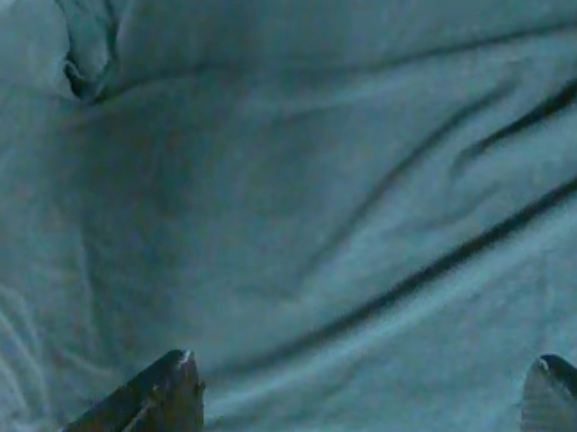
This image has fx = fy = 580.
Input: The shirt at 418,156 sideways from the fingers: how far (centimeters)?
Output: 3.1 centimeters to the right.
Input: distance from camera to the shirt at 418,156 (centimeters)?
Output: 32.4 centimeters.
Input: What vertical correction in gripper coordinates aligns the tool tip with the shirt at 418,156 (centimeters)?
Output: 5.7 centimeters down.
